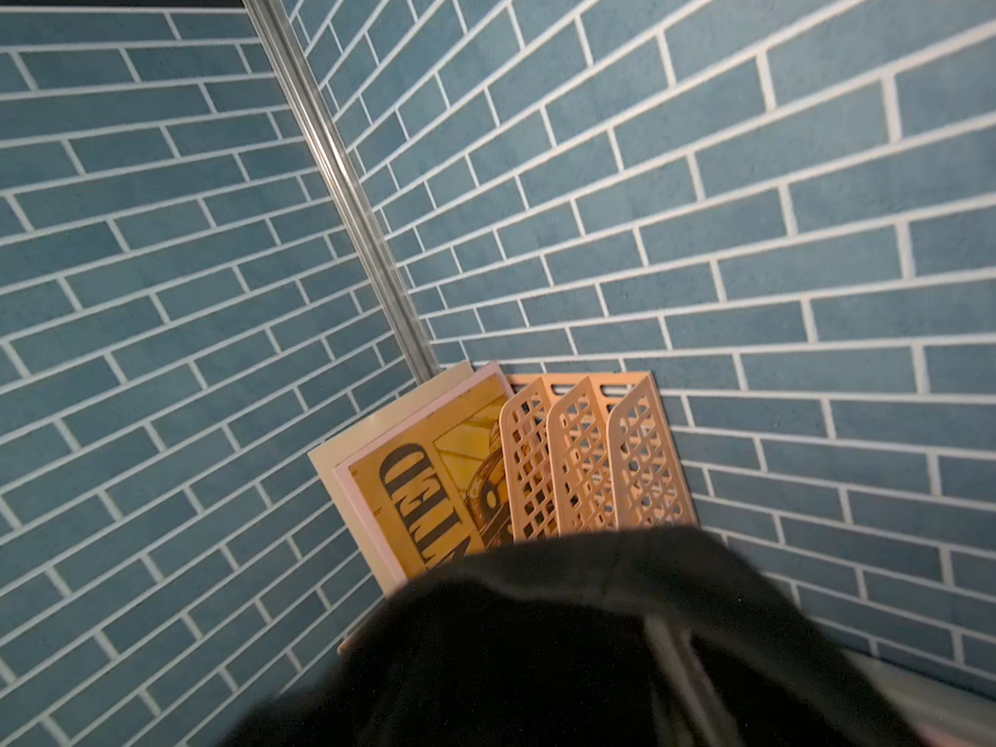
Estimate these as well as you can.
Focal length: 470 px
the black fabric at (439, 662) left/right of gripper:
left
